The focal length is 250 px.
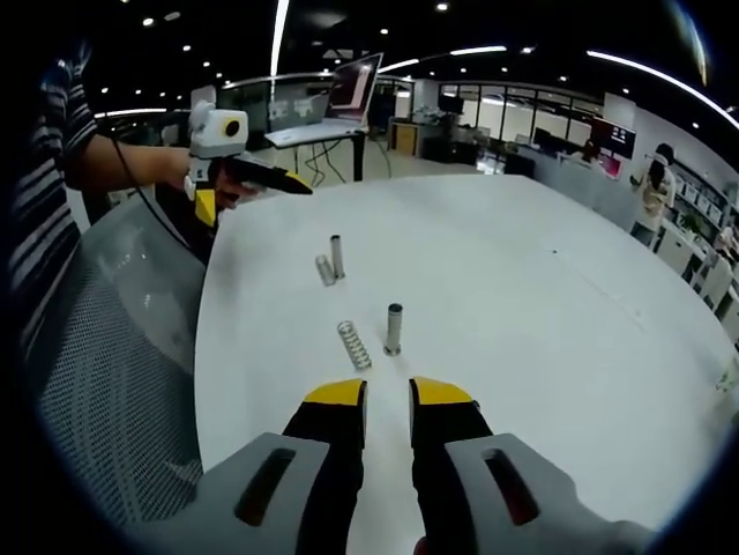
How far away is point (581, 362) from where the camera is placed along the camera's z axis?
0.20m

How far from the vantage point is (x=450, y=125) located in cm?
439.7

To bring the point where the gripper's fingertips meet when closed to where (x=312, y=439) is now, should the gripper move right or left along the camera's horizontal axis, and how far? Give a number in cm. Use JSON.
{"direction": "left", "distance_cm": 2.5}

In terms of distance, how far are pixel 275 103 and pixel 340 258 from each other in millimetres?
5920

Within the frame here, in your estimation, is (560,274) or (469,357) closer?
(469,357)

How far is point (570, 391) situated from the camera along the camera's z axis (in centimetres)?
17.0

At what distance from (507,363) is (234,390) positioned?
26.2 cm

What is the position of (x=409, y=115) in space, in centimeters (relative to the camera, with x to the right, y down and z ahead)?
(73.4, -389.4, 502.5)

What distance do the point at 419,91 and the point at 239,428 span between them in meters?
6.83

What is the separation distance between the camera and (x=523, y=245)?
40.9 centimetres

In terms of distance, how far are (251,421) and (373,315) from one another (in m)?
0.17

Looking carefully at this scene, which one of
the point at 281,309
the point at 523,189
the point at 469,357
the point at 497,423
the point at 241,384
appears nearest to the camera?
the point at 497,423

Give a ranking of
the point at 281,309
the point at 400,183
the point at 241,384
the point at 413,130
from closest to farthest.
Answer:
the point at 241,384 → the point at 281,309 → the point at 400,183 → the point at 413,130

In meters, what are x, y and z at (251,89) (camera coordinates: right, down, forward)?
(-2.924, -4.227, 3.798)

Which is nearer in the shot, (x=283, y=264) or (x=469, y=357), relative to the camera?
(x=469, y=357)

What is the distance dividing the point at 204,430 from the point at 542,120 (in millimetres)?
6251

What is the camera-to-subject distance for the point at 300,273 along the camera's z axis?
32.2 centimetres

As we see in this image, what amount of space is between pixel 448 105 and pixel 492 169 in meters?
1.60

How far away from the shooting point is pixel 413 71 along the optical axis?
4616 mm

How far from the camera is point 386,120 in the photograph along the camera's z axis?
5.08 metres

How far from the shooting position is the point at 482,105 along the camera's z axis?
4528 mm

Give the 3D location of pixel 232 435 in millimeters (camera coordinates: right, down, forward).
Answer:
(-120, 132, 141)

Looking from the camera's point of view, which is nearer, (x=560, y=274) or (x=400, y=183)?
(x=560, y=274)

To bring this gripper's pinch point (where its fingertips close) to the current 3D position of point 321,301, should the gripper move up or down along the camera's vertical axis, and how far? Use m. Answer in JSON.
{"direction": "up", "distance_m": 0.031}

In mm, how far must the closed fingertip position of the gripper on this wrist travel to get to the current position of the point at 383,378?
80

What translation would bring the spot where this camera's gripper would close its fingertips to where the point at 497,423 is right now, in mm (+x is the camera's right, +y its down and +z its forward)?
(94, 62, 33)

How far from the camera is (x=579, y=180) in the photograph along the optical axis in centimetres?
82.3
